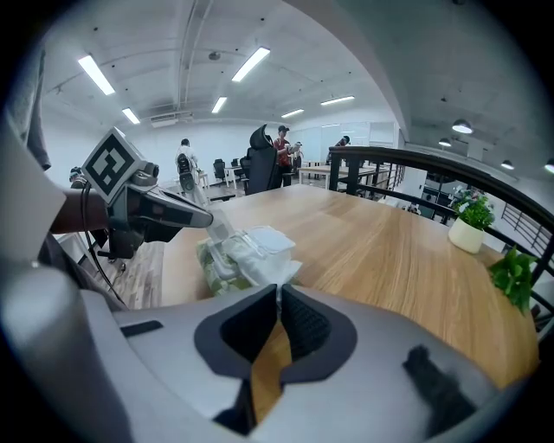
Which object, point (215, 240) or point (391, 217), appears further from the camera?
point (391, 217)

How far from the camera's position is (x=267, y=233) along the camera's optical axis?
248 millimetres

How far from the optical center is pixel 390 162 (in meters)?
0.540

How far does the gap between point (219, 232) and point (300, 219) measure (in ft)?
0.889

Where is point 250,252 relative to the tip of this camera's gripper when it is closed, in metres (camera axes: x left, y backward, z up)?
(0.035, -0.073, 0.009)

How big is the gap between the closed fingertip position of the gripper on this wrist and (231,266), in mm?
74

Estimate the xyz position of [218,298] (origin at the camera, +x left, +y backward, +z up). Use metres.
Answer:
(0.040, -0.073, -0.051)

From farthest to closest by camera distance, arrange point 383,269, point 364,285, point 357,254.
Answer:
point 357,254
point 383,269
point 364,285

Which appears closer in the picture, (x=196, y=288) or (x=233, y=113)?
(x=196, y=288)

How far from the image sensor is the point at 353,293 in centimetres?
17.8

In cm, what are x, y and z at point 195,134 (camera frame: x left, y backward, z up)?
(309.0, -375.7, 314.5)

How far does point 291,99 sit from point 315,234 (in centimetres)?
620.3

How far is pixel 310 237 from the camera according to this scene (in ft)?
1.068

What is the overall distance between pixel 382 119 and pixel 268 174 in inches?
205.29

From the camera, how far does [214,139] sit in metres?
4.194

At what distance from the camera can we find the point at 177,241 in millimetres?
319

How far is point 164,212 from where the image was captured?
5.47 inches

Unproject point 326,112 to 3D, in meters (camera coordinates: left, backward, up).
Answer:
(-1.841, -4.149, 4.324)

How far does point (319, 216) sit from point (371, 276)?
0.845ft

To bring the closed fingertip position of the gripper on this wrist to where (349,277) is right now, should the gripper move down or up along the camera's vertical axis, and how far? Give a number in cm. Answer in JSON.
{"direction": "down", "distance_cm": 4.8}

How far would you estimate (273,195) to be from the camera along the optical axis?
676 mm

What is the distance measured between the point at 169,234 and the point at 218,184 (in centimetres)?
542.9

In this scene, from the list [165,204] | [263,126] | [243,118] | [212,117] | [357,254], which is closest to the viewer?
[165,204]

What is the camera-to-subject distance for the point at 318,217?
425 millimetres

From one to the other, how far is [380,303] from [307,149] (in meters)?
6.201

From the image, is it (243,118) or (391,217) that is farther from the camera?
(243,118)

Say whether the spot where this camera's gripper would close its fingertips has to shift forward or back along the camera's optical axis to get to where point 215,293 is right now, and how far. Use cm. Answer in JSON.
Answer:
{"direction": "forward", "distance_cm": 2.5}
